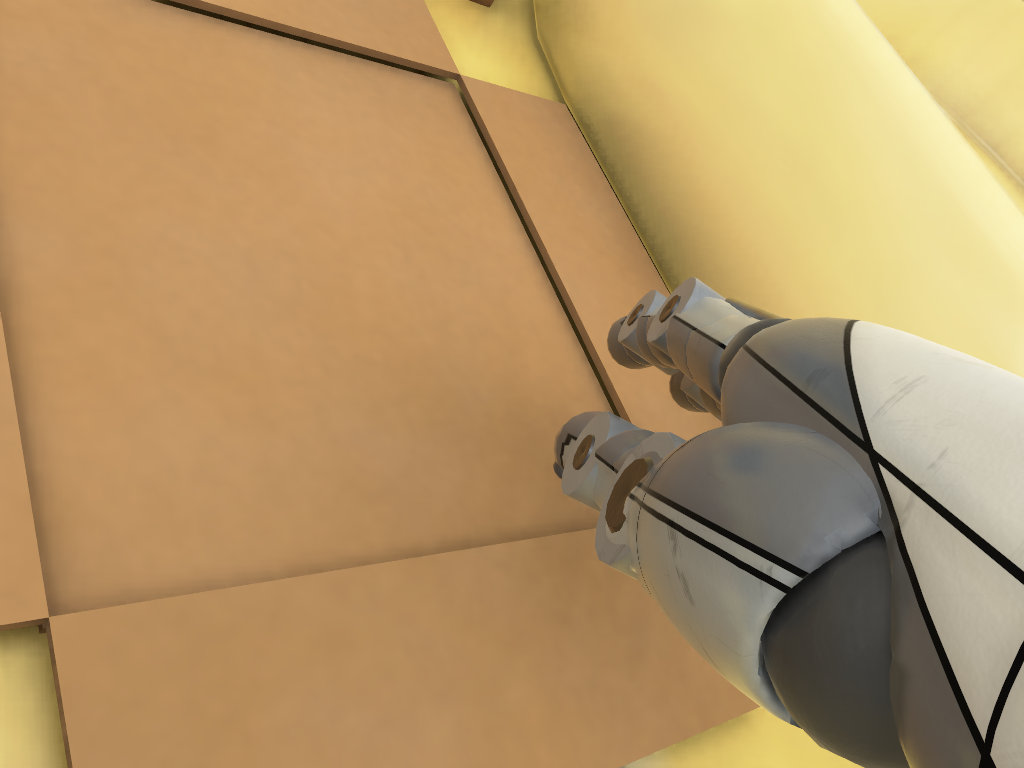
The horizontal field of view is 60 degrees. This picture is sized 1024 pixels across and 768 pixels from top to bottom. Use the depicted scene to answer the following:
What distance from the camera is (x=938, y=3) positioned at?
2.384 ft

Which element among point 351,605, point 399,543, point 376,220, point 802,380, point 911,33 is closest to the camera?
point 802,380

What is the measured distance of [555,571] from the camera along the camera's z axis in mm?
236

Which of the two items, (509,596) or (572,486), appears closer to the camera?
(572,486)

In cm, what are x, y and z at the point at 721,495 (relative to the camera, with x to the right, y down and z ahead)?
(2.2, 1.2, 9.4)

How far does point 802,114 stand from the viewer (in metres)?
0.321

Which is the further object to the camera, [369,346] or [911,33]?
[911,33]

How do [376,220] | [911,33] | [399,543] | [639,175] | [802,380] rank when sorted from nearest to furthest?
[802,380]
[399,543]
[376,220]
[639,175]
[911,33]

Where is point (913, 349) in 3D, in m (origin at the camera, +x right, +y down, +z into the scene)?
(0.047, -0.004, 0.103)

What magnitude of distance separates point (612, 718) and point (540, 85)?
29.7 cm

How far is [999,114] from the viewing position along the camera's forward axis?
798 mm

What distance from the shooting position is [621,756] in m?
0.214

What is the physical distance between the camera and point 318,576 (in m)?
0.195

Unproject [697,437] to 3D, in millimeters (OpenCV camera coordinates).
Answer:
(23, 7, 111)

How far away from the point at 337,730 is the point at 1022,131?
2.777 ft

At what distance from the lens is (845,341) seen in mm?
112

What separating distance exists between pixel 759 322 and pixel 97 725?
132mm

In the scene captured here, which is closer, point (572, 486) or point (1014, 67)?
point (572, 486)

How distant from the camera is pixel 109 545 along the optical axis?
0.178 meters

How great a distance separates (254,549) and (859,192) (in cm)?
23.2

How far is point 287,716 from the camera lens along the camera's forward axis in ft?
0.570

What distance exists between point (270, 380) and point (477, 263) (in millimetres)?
101

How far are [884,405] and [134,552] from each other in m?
0.149
